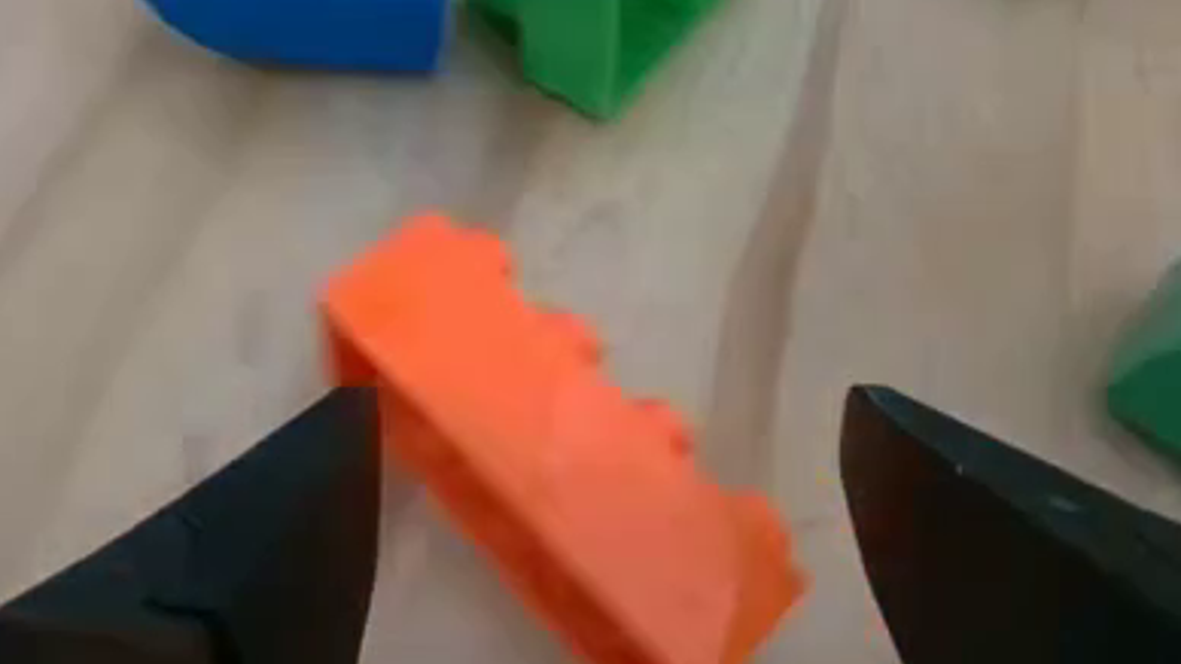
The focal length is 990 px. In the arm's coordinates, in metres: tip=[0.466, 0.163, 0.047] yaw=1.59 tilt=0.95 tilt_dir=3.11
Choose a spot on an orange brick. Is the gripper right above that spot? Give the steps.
Orange brick: pixel (570, 504)
Spot straight below the gripper: (623, 427)
Error right in the picture ≈ -0.006 m
Error up in the picture ≈ -0.009 m
Picture right, in the arm's axes = (cos(yaw), sin(yaw)) = (cos(1.59), sin(1.59)) = (-0.019, 1.000)
Picture up, in the arm's axes = (-sin(yaw), cos(yaw)) = (-1.000, -0.019)
Move = error right · picture right + error up · picture up = -0.006 · (-0.019, 1.000) + (-0.009) · (-1.000, -0.019) = (0.009, -0.006) m
Target = tip + move = (0.466, 0.163) + (0.009, -0.006) = (0.475, 0.157) m
Distance to move = √(0.009² + (-0.006)²) = 0.011 m
Lined up (within 0.02 m)? 0.011 < 0.02, so yes
